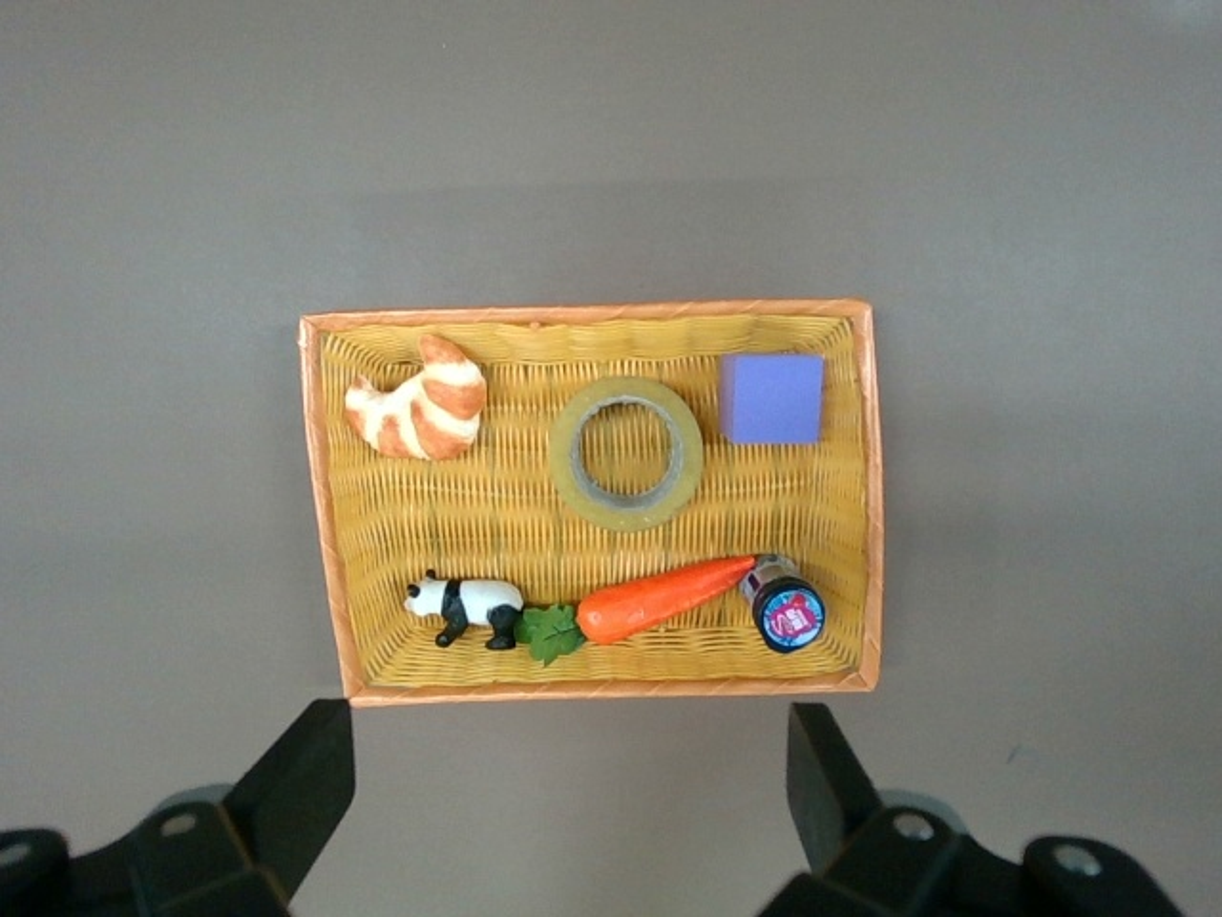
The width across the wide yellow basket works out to 27.9 cm.
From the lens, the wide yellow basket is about 58.5 cm away.
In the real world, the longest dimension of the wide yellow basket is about 39.8 cm.
